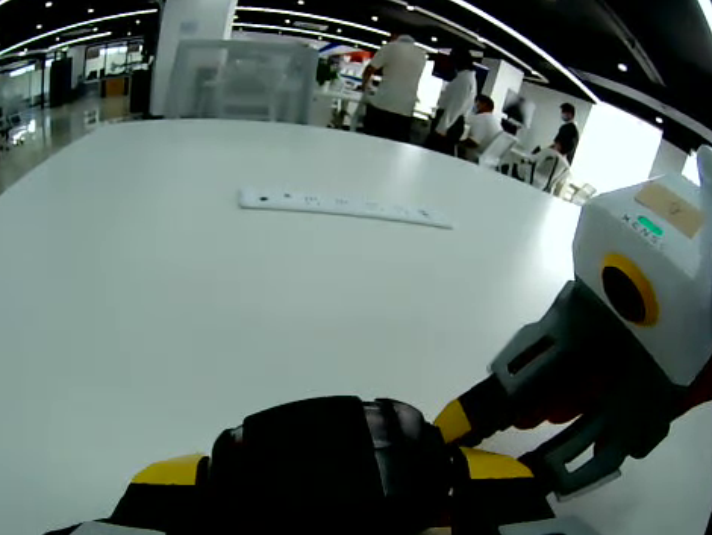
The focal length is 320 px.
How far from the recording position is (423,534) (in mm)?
118

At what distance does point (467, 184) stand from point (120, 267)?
0.73 metres

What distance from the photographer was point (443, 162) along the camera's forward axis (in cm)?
88.1

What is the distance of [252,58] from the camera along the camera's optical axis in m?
0.80

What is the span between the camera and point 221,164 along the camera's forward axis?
1.514ft

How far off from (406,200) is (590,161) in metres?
5.73

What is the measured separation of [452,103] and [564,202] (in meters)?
2.14

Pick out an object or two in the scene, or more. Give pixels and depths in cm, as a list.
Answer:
- black tape measure (334, 497): 6.2 cm
- power strip (344, 208): 41.1 cm

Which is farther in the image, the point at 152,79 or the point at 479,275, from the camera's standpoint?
the point at 152,79

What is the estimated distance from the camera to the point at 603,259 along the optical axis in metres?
0.09

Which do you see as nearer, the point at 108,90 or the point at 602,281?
the point at 602,281

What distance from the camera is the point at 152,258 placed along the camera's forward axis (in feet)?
0.79

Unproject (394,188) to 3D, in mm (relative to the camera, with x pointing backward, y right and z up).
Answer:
(-536, 65, 134)

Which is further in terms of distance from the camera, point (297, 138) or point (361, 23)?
point (361, 23)

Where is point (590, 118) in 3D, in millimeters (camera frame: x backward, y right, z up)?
(-4283, 4244, 2818)

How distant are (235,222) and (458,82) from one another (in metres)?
3.31

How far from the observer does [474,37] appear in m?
4.73

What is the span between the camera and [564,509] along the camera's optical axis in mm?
134
